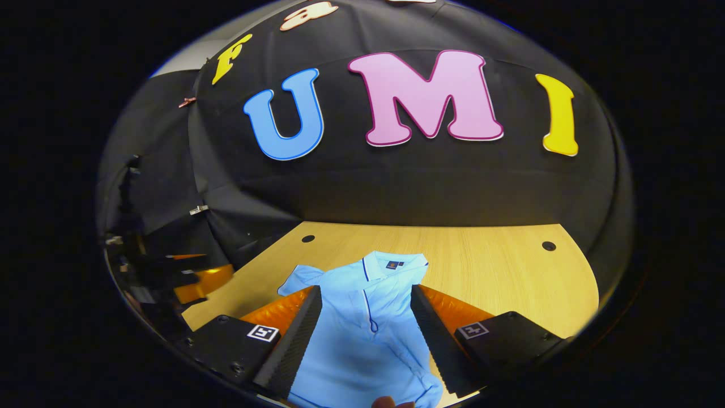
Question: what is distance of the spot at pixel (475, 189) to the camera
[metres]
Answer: 0.439 metres

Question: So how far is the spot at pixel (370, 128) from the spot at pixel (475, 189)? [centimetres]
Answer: 34.3 centimetres

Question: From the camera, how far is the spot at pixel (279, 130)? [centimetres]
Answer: 48.3 centimetres

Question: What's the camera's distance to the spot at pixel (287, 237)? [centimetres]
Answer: 68.4 centimetres

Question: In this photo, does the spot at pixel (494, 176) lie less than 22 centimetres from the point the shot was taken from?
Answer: No

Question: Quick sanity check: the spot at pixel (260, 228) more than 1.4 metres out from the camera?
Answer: No

